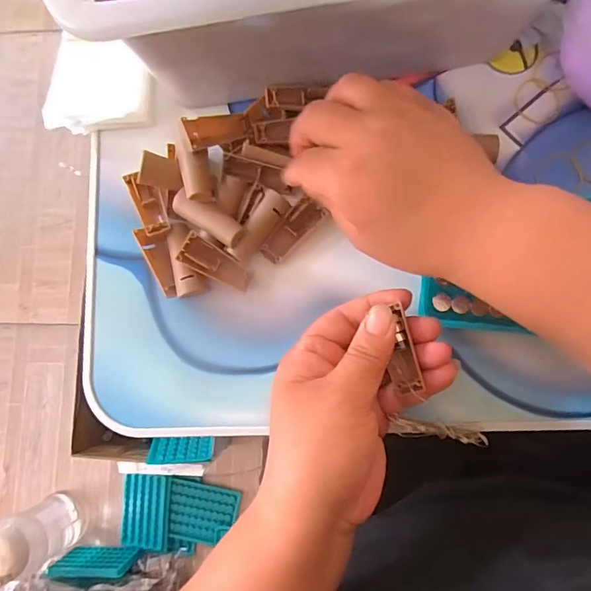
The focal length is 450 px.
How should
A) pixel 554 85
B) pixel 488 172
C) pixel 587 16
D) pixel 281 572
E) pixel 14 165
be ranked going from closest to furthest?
pixel 281 572 < pixel 488 172 < pixel 587 16 < pixel 554 85 < pixel 14 165

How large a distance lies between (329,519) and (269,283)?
0.480ft

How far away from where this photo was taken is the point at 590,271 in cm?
19.1

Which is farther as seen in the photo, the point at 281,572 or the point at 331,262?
the point at 331,262

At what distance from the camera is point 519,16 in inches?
10.45

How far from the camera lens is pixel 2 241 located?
0.879m

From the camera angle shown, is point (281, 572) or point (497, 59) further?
point (497, 59)

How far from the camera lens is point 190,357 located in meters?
0.298

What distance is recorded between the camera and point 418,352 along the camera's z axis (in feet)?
0.799

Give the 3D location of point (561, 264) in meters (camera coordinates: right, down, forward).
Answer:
(0.116, -0.013, 0.196)

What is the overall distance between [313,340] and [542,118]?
8.56 inches

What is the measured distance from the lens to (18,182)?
0.896 m

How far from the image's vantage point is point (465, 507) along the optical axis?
11.78 inches

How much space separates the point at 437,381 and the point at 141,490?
2.377 ft

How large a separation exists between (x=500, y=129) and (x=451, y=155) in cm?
11.1

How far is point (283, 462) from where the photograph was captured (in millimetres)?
216

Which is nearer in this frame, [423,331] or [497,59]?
[423,331]

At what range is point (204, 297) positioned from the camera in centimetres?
29.2

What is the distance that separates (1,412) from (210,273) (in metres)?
0.773

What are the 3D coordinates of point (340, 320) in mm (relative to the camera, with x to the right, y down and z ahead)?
(26, 14, 255)

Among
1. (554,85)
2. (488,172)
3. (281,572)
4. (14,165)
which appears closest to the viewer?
(281,572)

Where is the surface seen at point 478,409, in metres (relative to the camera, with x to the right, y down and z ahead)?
(0.113, 0.070, 0.277)

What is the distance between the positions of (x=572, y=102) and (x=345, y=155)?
184mm
